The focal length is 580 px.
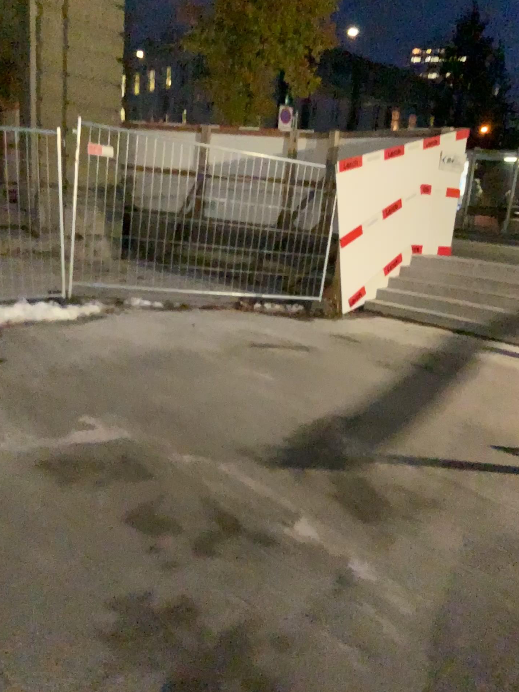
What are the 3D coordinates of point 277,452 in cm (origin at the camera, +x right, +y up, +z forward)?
(11, -63, 342)

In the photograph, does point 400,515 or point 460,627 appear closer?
point 460,627

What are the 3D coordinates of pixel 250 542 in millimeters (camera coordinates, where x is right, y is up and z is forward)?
(-38, -848, 2527)

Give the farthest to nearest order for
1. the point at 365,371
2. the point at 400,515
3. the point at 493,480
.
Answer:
1. the point at 365,371
2. the point at 493,480
3. the point at 400,515

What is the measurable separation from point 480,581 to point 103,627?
4.80 ft

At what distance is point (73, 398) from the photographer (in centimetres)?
403

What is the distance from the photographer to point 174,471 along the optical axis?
10.3 ft

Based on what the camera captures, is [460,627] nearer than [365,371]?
Yes

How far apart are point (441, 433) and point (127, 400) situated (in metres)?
2.13

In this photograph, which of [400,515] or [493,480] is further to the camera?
[493,480]

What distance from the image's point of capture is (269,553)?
246 cm

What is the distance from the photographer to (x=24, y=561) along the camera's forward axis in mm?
2315

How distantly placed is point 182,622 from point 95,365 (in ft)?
9.35

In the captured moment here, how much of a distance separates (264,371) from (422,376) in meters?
1.37

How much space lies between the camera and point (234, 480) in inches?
121

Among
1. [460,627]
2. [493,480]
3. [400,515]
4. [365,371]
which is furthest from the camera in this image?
[365,371]

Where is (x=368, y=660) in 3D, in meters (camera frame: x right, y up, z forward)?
(0.35, -1.02, 1.92)

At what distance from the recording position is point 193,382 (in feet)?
14.6

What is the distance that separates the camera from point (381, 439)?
370 cm

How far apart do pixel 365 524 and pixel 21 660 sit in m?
1.53

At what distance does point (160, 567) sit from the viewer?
91.6 inches

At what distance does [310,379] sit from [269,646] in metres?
2.84

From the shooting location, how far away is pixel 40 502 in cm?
275
